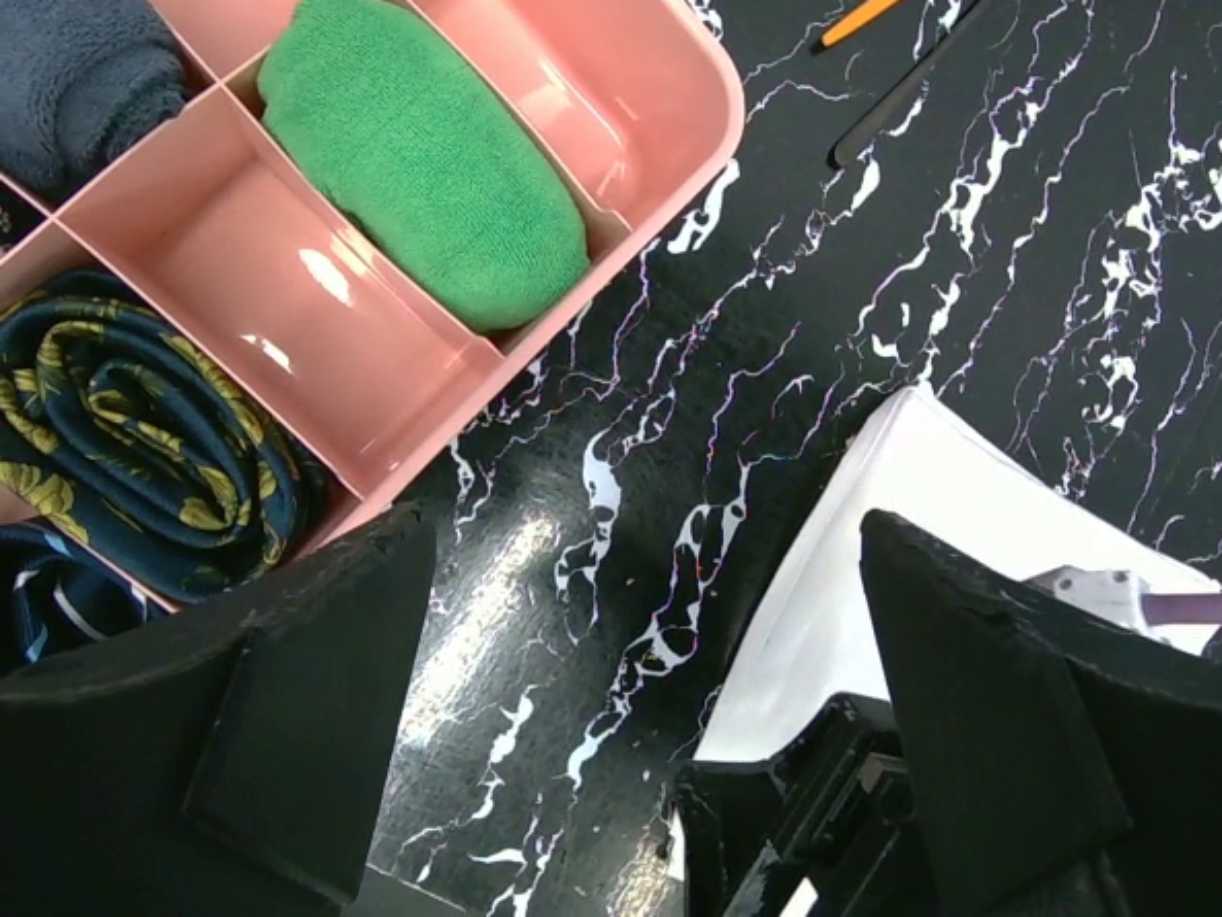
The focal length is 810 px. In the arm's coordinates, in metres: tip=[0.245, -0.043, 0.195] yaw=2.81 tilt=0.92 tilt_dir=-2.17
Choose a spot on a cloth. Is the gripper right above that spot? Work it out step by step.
Cloth: pixel (382, 114)
Going straight down, the gripper lands at: (504, 479)
Gap right in the image ≈ -0.049 m
Gap up in the image ≈ 0.111 m
Image right, in the arm's axes = (cos(yaw), sin(yaw)) = (cos(2.81), sin(2.81)) = (-0.946, 0.326)
Image up, in the arm's axes = (-sin(yaw), cos(yaw)) = (-0.326, -0.946)
Move = gap right × image right + gap up × image up = -0.049 × (-0.946, 0.326) + 0.111 × (-0.326, -0.946) = (0.010, -0.121) m
Target = tip + move = (0.245, -0.043) + (0.010, -0.121) = (0.255, -0.164) m
Length of the move = √(0.010² + (-0.121)²) = 0.121 m
Lined up (within 0.02 m)? 0.121 ≥ 0.02, so no
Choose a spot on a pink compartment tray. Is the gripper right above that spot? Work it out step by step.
Pink compartment tray: pixel (573, 29)
Going straight down, the gripper lands at: (504, 479)
Gap right in the image ≈ 0.019 m
Gap up in the image ≈ 0.170 m
Image right, in the arm's axes = (cos(yaw), sin(yaw)) = (cos(2.81), sin(2.81)) = (-0.946, 0.326)
Image up, in the arm's axes = (-sin(yaw), cos(yaw)) = (-0.326, -0.946)
Move = gap right × image right + gap up × image up = 0.019 × (-0.946, 0.326) + 0.170 × (-0.326, -0.946) = (-0.073, -0.155) m
Target = tip + move = (0.245, -0.043) + (-0.073, -0.155) = (0.172, -0.198) m
Length of the move = √((-0.073)² + (-0.155)²) = 0.171 m
Lined up (within 0.02 m)? 0.171 ≥ 0.02, so no
